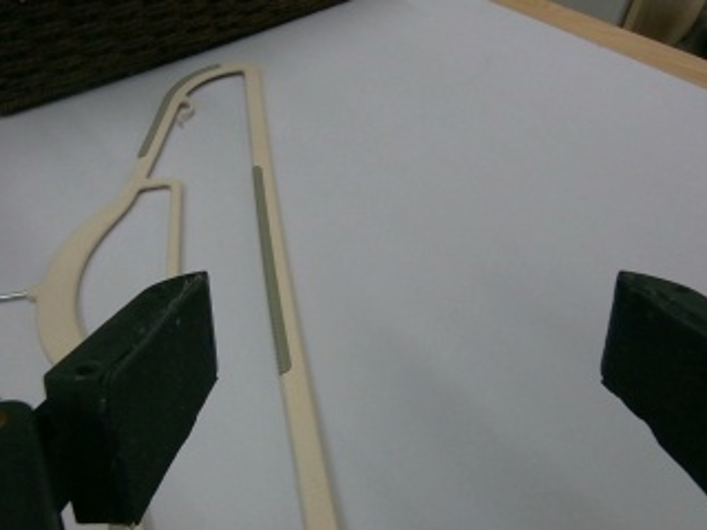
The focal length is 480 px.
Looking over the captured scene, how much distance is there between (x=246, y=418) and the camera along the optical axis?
0.673 feet

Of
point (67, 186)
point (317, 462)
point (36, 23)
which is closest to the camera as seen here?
point (317, 462)

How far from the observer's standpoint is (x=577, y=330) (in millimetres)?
231

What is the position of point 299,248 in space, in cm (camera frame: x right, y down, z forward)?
(-3.0, -0.9, 26.7)

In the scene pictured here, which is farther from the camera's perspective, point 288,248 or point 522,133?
point 522,133

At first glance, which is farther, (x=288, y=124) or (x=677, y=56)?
(x=677, y=56)

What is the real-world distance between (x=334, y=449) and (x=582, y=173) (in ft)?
0.764

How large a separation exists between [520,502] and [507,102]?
0.281 meters

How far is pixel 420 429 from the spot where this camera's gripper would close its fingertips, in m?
0.109

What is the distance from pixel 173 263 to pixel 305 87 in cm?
18.8

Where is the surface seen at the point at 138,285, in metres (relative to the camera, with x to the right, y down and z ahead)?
(-0.112, 0.011, 0.252)

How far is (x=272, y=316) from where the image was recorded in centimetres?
23.6

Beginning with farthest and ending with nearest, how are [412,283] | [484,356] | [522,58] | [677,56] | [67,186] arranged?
[677,56], [522,58], [67,186], [412,283], [484,356]

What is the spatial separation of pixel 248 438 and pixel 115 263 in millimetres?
128

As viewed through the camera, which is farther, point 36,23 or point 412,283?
point 36,23

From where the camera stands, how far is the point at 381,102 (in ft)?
1.179

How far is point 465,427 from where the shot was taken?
20.1 centimetres

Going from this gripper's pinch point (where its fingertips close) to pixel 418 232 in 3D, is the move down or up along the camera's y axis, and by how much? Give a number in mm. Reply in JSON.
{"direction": "up", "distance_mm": 27}

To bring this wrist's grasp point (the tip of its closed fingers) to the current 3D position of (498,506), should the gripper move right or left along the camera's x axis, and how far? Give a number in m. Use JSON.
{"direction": "right", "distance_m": 0.044}

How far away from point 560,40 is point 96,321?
1.391 ft

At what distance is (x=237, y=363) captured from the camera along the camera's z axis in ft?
0.729

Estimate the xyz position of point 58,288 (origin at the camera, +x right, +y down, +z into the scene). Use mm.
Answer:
(-151, 12, 248)

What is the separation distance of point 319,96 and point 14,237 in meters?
0.221

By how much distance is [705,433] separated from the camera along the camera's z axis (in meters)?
0.073

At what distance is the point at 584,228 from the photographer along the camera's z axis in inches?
10.79

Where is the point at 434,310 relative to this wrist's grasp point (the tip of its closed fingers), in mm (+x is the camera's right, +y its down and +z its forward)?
(29, 14, 128)

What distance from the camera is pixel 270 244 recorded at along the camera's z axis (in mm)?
268
